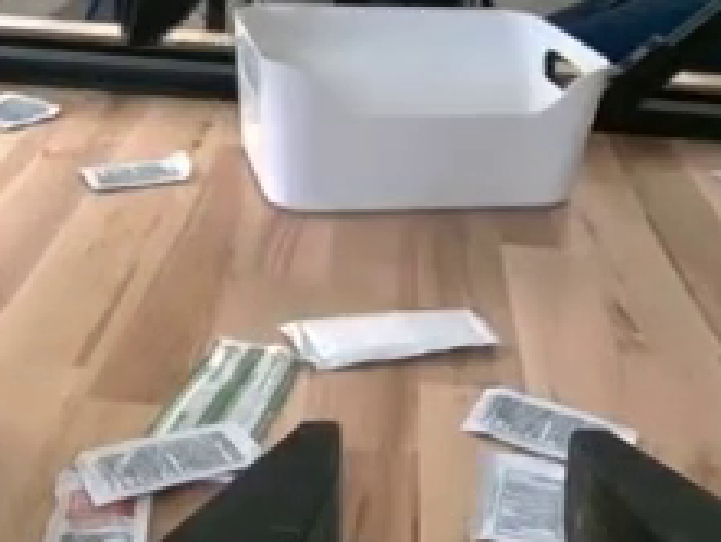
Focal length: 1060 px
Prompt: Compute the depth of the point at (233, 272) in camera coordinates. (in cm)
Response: around 51.1 centimetres

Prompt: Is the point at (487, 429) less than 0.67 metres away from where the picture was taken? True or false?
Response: true

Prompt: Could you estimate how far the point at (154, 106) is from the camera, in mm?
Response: around 740 millimetres

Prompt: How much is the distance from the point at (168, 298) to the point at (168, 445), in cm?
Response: around 11.9 centimetres

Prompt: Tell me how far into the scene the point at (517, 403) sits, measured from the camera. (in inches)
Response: around 16.4 inches

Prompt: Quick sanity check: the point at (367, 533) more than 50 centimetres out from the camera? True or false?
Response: false

